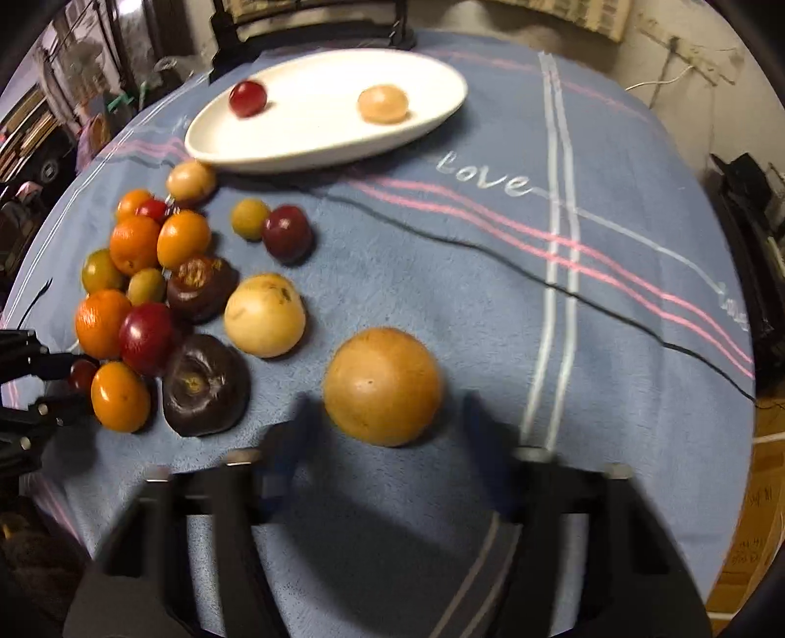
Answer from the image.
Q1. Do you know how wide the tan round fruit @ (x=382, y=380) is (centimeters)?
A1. 4.1 cm

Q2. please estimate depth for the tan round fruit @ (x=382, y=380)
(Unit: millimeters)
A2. 96 mm

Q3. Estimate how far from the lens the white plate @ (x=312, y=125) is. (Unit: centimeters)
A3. 21.4 cm

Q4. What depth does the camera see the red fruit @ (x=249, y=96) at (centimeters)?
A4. 21.0 cm

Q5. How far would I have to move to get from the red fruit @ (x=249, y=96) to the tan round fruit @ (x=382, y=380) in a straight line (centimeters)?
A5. 29.6 cm

